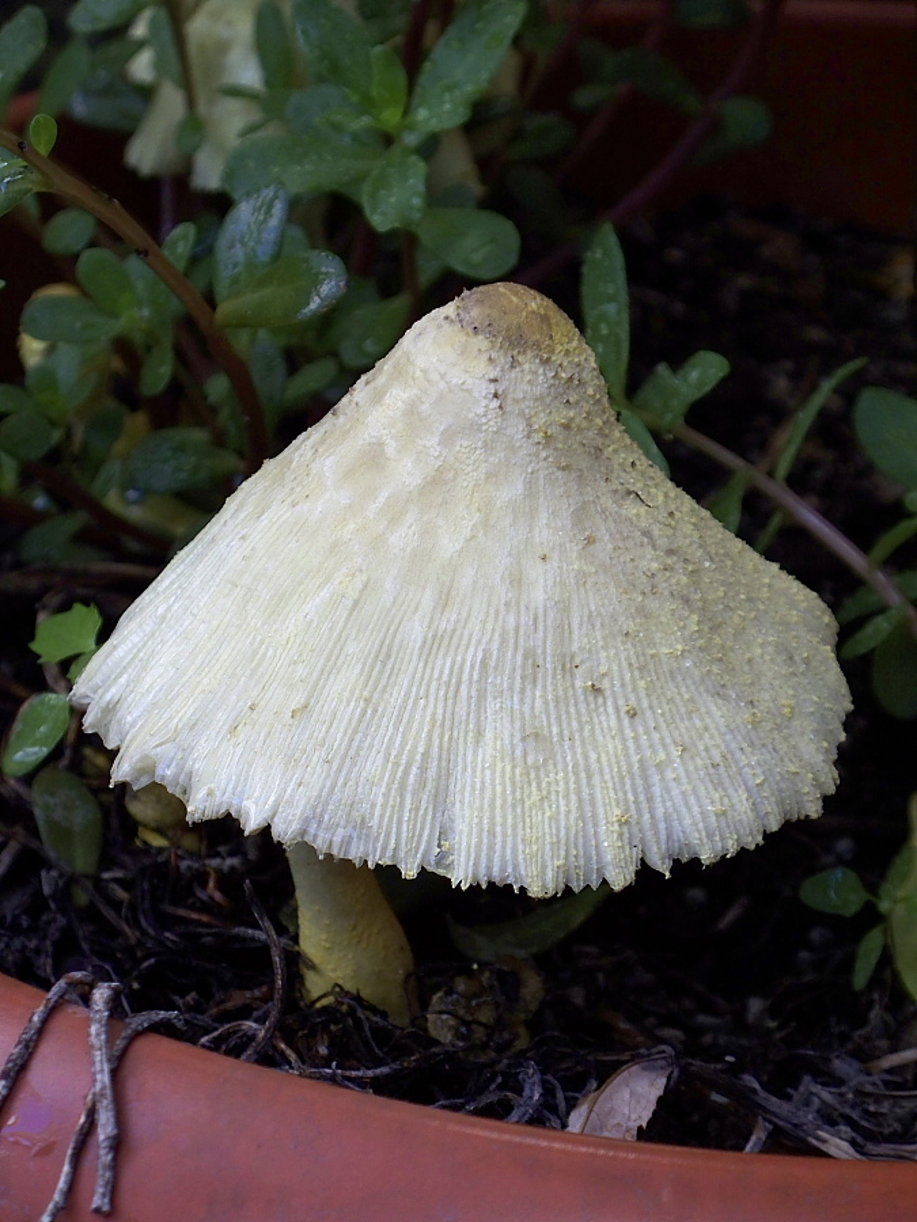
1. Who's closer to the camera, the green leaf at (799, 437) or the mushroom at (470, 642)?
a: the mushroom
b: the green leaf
a
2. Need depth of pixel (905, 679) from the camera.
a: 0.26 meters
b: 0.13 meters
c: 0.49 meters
b
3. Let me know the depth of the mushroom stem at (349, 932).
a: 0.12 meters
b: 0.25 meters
a
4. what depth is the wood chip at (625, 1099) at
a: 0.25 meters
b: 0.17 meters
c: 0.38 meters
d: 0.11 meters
d
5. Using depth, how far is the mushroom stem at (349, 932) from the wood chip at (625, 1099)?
0.02 meters
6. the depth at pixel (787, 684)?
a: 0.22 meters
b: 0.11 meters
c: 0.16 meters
b
